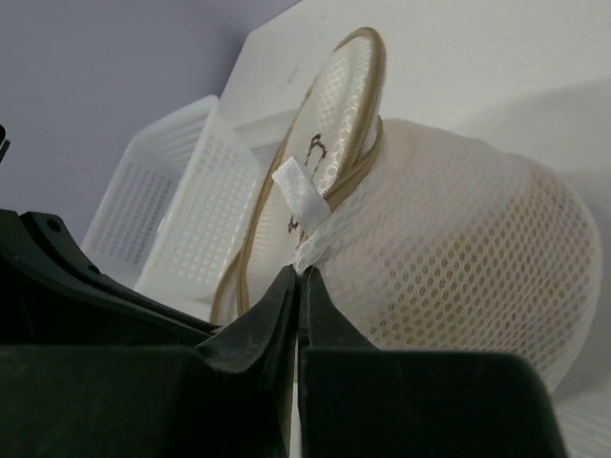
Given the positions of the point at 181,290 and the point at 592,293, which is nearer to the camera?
the point at 592,293

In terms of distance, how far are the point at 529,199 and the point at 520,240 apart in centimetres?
2.1

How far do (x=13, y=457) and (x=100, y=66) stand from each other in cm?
82.1

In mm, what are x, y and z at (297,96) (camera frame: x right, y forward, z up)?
(-10, 560, 180)

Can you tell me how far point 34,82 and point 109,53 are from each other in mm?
133

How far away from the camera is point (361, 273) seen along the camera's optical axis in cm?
14.2

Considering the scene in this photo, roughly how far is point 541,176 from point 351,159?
0.104 meters

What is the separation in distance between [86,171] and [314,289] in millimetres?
711

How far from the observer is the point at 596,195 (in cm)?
23.4

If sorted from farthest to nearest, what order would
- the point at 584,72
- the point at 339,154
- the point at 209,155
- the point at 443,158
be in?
the point at 209,155
the point at 584,72
the point at 443,158
the point at 339,154

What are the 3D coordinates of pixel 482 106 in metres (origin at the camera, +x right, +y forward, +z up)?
(0.141, 0.322, 0.098)

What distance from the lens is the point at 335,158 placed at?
0.501 ft

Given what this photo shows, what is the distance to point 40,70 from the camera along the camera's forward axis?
66.4 centimetres

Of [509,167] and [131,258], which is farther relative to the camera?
[131,258]

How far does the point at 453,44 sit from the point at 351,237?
313 mm

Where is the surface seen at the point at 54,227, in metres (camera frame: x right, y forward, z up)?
(-0.130, 0.215, 0.001)

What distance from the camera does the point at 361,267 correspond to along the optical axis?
143 mm

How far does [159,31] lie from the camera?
77.5 cm

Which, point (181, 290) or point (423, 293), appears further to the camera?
point (181, 290)

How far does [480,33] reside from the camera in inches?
13.95

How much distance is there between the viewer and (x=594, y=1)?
28.3 centimetres

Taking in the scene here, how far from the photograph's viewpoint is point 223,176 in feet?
1.616

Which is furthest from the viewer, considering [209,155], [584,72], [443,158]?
[209,155]
